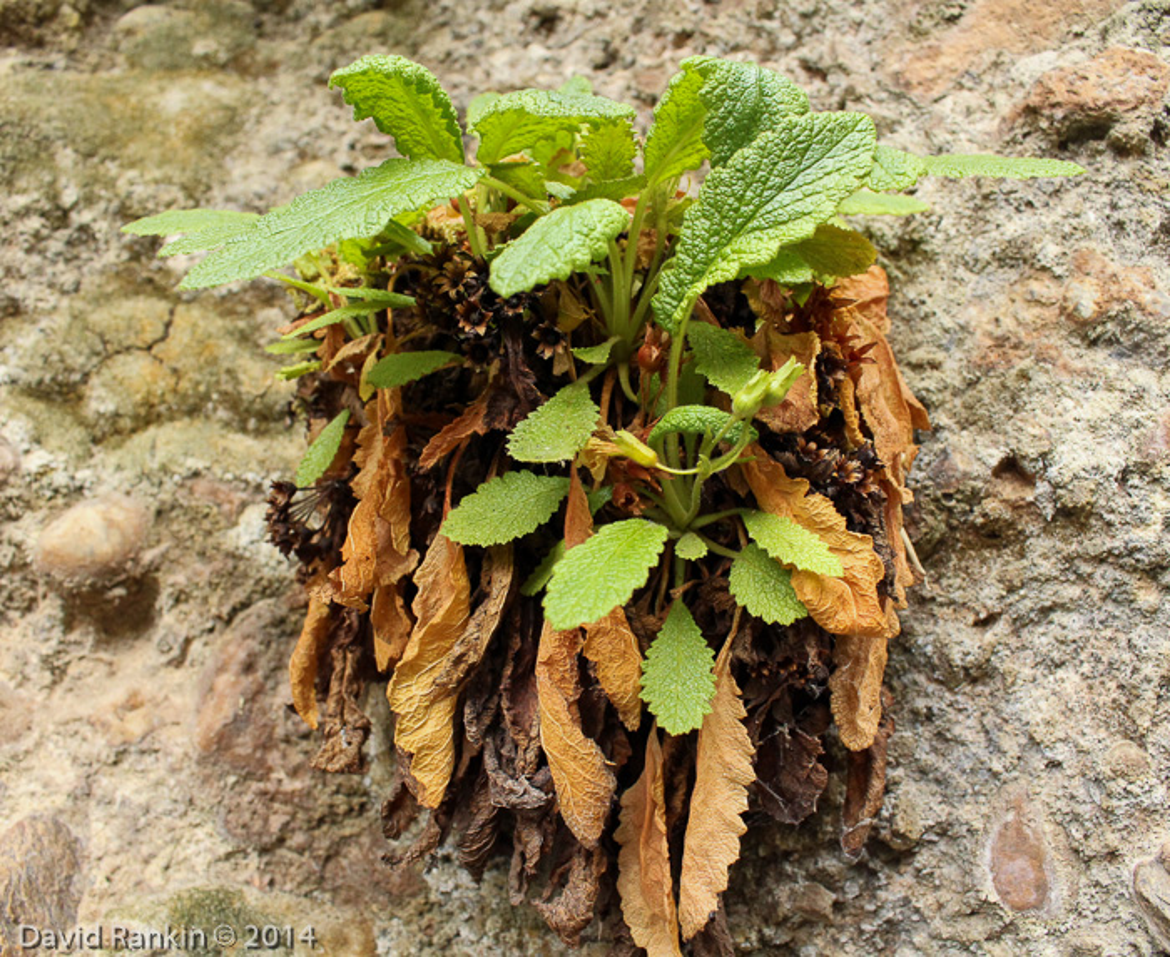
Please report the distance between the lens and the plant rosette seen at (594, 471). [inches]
14.0 inches.

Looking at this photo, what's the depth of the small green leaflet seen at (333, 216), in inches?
12.9 inches.

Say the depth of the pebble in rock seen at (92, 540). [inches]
17.1 inches.

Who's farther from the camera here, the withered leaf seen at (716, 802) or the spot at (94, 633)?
The spot at (94, 633).

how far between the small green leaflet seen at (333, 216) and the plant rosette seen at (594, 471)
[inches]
4.2 inches.

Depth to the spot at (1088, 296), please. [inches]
15.9 inches.

